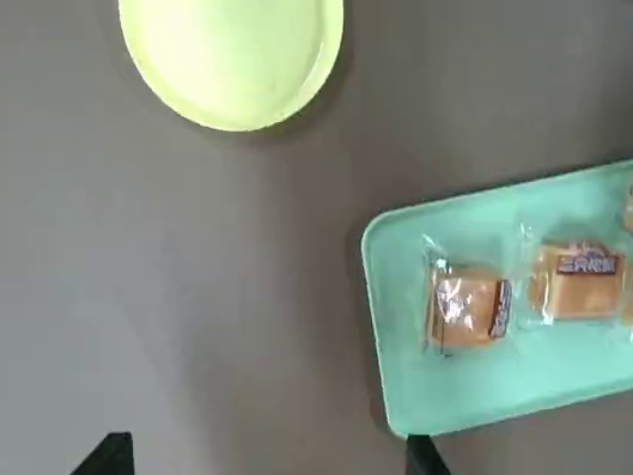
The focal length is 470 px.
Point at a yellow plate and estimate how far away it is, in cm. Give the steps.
Pixel: (236, 62)
Endpoints: (135, 64), (333, 64)
Apparent span = 333 − 135 = 198 px
True span ≈ 16.9 cm
Depth = focal length × true span / apparent span = 470 × 16.9 / 198 = 40.1 cm
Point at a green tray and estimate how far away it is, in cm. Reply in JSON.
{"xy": [549, 367], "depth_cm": 53.1}
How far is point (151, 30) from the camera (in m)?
0.392
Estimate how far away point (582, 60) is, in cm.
43.9
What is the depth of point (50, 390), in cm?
48.4
